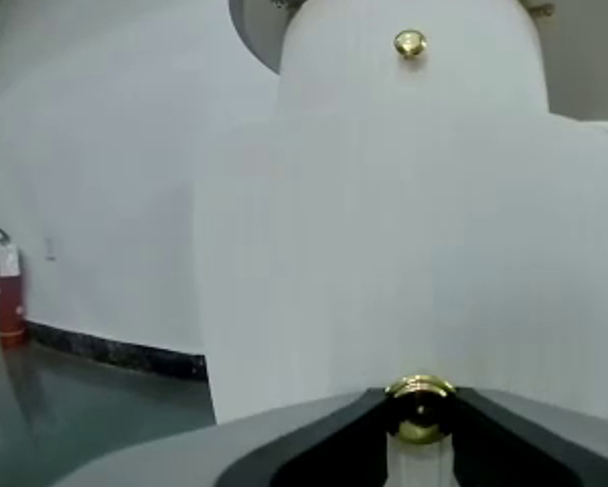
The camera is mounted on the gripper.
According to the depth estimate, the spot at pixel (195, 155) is 964 millimeters from the camera.
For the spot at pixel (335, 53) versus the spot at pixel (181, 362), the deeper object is the spot at pixel (181, 362).
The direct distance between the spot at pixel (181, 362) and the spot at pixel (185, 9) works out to 1200 millimeters.
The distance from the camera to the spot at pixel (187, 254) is 971 millimeters.
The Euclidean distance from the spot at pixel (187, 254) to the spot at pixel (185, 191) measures 185 millimeters.
